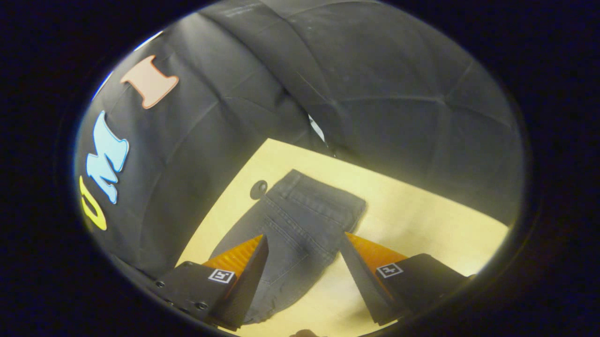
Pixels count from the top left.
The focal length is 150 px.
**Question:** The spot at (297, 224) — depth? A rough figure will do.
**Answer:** 22 cm

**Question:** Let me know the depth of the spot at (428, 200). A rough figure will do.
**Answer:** 15 cm

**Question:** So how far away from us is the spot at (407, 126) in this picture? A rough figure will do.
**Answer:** 33 cm

